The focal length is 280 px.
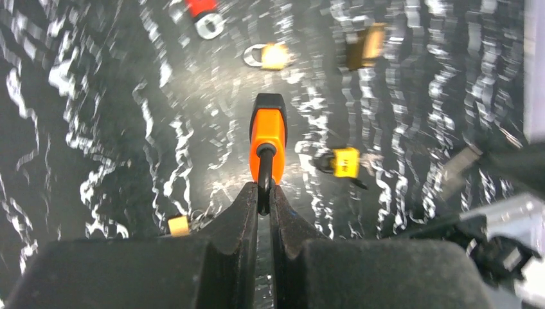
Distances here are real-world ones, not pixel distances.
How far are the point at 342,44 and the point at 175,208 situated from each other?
0.371 m

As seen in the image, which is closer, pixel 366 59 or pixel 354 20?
pixel 366 59

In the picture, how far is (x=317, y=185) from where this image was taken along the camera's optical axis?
0.477 metres

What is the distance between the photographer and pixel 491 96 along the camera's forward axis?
0.561m

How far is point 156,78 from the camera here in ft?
1.254

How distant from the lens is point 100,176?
1.249ft

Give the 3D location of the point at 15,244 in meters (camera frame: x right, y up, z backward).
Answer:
(-0.335, -0.116, -0.364)

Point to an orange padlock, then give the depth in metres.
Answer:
[267,138], 0.149 metres

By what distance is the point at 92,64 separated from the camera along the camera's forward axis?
14.11 inches

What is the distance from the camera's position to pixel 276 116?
159mm

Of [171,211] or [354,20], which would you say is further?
[354,20]

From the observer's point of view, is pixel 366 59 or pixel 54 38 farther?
pixel 366 59

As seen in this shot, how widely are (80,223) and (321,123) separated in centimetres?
38.8

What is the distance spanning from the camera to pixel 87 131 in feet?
1.208

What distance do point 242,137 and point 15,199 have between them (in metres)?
0.311

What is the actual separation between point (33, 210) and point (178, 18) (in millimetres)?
323

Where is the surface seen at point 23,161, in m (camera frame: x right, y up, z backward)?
(-0.314, -0.005, -0.353)

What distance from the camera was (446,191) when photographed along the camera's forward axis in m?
0.564
